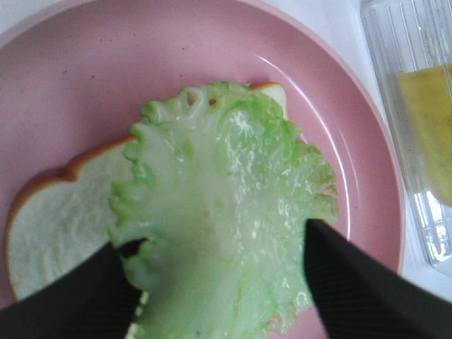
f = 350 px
Judging by the photo, is the bread slice seen at x=60, y=217 left of the gripper fingertips or right of them?
left
Can you tell me which way the gripper should slide sideways to line up with the plate seen at x=83, y=63?
left
do the fingertips overshoot the bread slice seen at x=60, y=217 when the gripper goes 2 cm forward? Reply YES or NO.
YES
Which vertical direction in the frame gets the bread slice seen at x=60, y=217 over to the plate seen at x=83, y=63?
up
